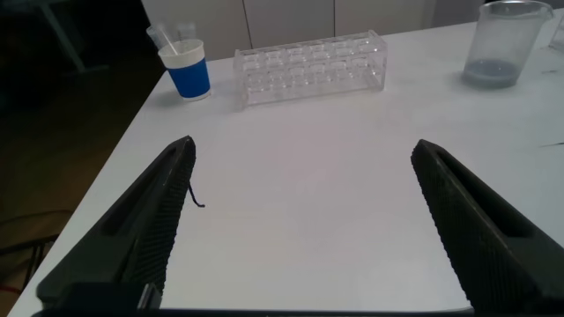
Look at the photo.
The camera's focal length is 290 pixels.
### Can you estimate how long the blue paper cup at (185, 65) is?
It's about 10.2 centimeters long.

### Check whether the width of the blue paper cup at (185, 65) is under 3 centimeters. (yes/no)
no

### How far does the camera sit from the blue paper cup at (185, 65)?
47.8 centimeters, roughly.

